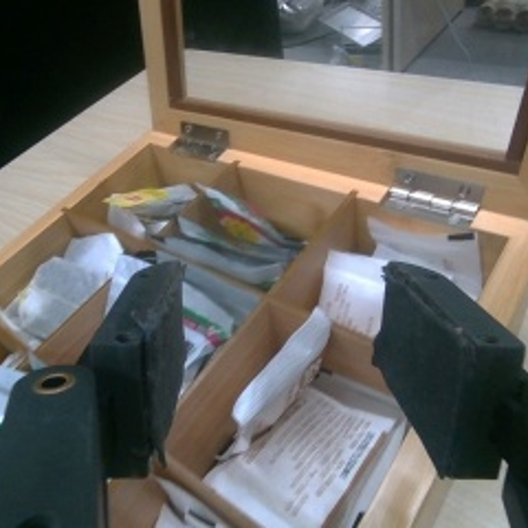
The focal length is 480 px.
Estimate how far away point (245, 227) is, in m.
0.24
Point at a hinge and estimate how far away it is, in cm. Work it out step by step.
Location: (438, 199)
Edges: (391, 187), (479, 208)
Size in the image = √((479 - 391)² + (208 - 187)²) = 90 px
True size ≈ 3.8 cm
Distance = focal length · true size / size in the image = 480 · 3.8 / 90 = 20.3 cm
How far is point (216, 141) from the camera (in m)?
0.27
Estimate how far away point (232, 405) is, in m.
0.19
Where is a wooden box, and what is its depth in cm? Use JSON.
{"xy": [344, 135], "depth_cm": 22.6}
